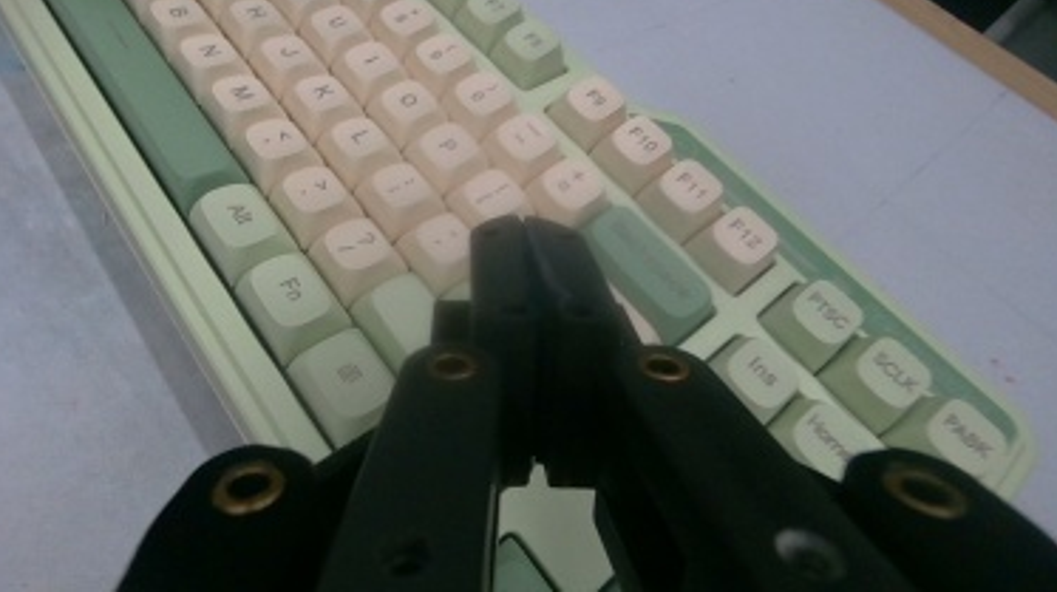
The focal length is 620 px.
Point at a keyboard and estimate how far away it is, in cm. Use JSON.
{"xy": [324, 103], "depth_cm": 16.6}
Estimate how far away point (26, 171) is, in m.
0.17
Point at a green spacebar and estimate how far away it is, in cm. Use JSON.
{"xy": [182, 148], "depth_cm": 15.1}
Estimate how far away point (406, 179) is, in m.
0.16
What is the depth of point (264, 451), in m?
0.06
